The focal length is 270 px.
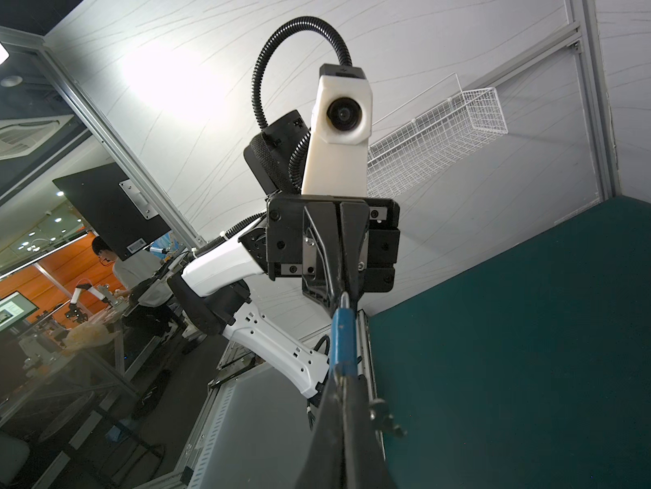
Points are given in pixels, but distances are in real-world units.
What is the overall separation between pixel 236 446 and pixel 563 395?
708 millimetres

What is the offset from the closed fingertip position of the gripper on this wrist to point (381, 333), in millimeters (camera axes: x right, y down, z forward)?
(149, 174, 643)

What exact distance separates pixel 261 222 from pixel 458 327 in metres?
0.513

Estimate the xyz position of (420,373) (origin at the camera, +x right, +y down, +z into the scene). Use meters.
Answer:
(0.204, 0.257, 0.581)

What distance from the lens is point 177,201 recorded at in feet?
2.463

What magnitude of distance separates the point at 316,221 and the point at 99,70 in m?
0.765

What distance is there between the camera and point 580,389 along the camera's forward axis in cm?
40.4

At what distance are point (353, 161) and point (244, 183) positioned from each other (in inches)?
22.93

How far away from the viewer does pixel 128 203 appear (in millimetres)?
803

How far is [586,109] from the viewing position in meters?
0.601

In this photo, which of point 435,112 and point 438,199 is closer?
point 435,112

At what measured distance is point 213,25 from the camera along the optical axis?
1.939ft

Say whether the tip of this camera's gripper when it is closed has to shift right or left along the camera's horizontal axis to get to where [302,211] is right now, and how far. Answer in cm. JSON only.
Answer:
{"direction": "left", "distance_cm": 2.1}

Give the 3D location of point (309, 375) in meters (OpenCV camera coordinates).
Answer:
(-0.024, 0.215, 0.492)

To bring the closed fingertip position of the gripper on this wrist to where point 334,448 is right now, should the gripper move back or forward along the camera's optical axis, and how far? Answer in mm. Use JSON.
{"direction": "back", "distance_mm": 26}

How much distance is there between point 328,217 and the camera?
17.7 cm

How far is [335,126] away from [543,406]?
0.517 m

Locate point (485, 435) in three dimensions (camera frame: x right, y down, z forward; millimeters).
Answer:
(258, 287, 433)

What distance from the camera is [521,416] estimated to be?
424 mm

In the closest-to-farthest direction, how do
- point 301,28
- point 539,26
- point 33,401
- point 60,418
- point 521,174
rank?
point 301,28 < point 539,26 < point 521,174 < point 60,418 < point 33,401

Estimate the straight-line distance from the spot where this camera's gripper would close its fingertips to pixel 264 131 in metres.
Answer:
0.220

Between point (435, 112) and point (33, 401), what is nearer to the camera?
point (435, 112)

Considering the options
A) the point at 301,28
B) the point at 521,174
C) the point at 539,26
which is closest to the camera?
the point at 301,28

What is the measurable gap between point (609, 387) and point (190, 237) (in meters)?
0.906

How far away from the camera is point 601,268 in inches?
20.75

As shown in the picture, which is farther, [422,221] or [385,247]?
[422,221]

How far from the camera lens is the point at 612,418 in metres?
0.359
